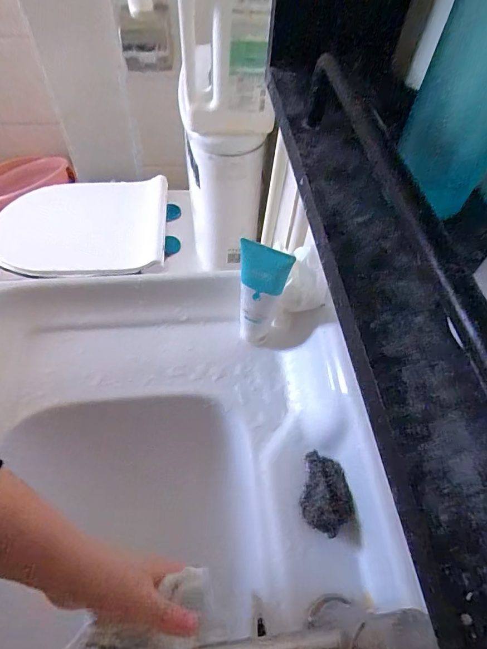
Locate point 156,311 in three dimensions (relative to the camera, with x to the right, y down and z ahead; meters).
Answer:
(-0.122, -0.018, 0.534)

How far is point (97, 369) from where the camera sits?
49.3cm

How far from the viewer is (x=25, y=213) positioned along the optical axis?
141.3cm

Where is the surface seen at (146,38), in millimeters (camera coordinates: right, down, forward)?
(-309, -915, 1221)

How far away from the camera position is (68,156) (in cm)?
178.7

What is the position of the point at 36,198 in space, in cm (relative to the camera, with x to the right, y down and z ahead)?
(-73.9, -45.1, 136.4)

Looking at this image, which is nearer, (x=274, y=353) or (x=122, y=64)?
(x=274, y=353)

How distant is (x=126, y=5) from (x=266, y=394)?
1415 millimetres

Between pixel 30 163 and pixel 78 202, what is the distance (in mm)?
766

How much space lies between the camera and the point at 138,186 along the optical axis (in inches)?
49.95

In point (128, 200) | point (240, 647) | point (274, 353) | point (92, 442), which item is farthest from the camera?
point (128, 200)

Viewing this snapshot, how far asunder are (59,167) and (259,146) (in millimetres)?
1483

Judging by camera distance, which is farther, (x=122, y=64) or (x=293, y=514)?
(x=122, y=64)

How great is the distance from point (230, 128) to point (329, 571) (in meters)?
0.732

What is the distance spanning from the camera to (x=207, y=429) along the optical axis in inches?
18.02

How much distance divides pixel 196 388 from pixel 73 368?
16.2 cm

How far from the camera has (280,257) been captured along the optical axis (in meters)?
0.393

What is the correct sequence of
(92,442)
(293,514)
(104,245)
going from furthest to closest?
(104,245), (92,442), (293,514)

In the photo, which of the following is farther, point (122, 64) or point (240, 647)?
point (122, 64)

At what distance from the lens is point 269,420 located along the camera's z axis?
1.509 ft

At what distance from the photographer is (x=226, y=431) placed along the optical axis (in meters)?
0.456

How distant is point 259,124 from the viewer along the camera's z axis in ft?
2.337

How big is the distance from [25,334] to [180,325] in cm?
19.9
